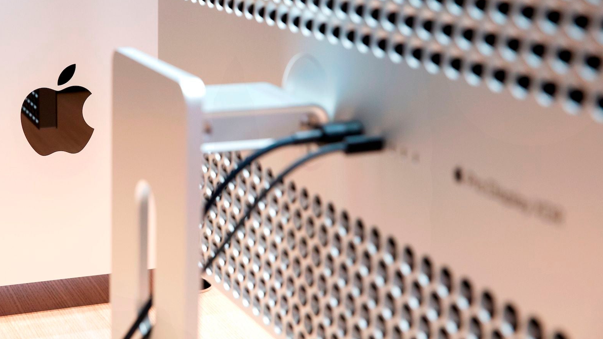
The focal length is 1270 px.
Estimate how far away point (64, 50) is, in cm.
168.9
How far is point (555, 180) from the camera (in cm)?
86.5
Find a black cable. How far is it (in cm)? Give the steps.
Pixel: (321, 151)
Opposite edges: (202, 266), (379, 137)
Span in pixels = sqrt((379 - 202)^2 + (266 - 137)^2) = 219 px
Actual span: about 16.6 cm
Depth = focal length * actual span / span in pixels = 1270 * 16.6 / 219 = 96.3 cm
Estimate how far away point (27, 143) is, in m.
1.70
